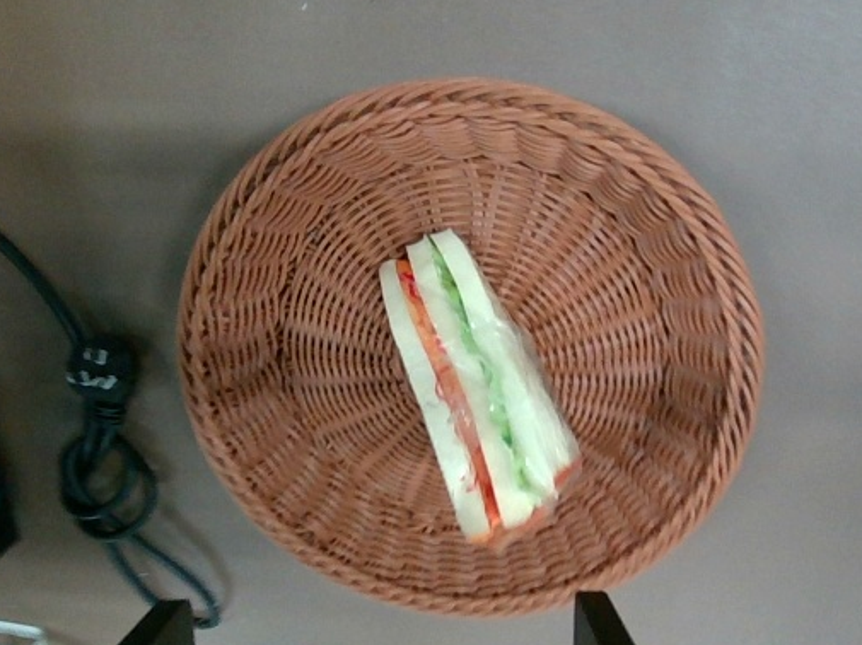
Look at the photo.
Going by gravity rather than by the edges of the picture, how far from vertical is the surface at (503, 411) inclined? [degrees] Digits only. 41
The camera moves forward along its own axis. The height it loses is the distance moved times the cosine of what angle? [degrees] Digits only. 21
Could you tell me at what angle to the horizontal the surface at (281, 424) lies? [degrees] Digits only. 60
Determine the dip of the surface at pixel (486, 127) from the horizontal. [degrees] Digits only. 62
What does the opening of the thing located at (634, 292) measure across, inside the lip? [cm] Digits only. 27.1
